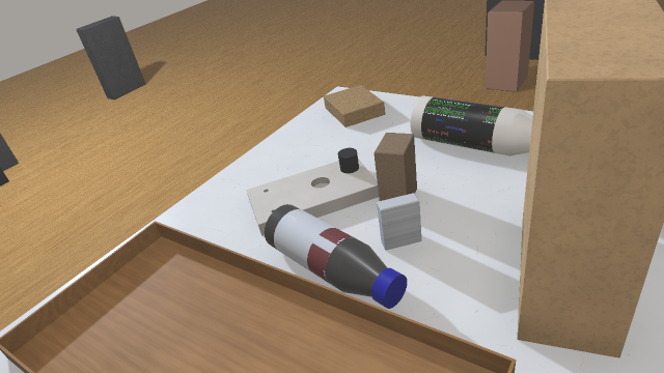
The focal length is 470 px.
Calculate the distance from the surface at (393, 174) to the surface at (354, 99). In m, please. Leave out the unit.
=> 0.252
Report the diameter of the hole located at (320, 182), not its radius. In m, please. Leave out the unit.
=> 0.022
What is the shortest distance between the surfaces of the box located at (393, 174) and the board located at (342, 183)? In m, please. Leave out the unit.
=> 0.005
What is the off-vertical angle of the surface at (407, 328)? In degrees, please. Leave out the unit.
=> 0
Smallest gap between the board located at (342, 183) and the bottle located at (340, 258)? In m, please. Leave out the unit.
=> 0.015
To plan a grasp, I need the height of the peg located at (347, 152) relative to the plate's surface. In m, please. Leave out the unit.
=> 0.021
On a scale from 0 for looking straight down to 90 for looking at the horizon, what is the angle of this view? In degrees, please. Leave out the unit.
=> 56
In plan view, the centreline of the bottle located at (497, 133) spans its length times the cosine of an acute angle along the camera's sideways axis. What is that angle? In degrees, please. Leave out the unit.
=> 36
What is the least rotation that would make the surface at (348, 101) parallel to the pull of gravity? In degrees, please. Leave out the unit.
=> 90
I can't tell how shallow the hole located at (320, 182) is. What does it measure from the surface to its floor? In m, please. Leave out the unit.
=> 0.009
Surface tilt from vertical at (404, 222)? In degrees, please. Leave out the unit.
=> 0
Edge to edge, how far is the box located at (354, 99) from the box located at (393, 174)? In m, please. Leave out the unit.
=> 0.167
